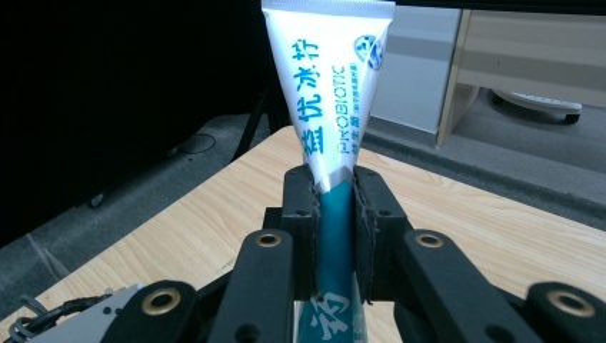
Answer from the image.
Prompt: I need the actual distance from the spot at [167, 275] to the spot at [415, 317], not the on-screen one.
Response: 36 cm

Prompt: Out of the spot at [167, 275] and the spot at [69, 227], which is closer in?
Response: The spot at [167, 275]

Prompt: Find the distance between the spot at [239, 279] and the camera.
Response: 6 cm

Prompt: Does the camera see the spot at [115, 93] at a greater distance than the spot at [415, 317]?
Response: Yes

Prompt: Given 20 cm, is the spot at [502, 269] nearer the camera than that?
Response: No

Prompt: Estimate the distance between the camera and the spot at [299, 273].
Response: 8 cm

